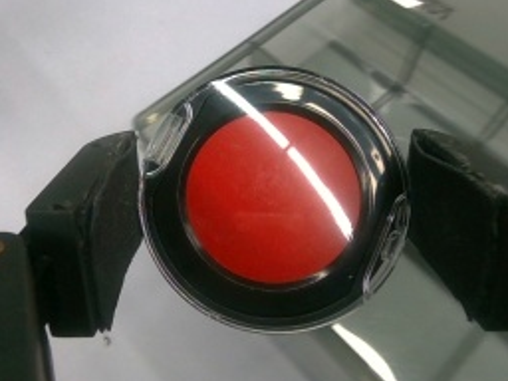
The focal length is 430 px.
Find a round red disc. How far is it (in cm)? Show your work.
Position in the image: (272, 179)
Edges: (187, 197), (360, 197)
Span in the image = 360 - 187 = 173 px
Physical span ≈ 3.4 cm
Depth = focal length · physical span / span in the image = 430 · 3.4 / 173 = 8.5 cm
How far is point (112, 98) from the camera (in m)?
0.226
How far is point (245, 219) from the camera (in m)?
0.085
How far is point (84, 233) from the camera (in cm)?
7.0
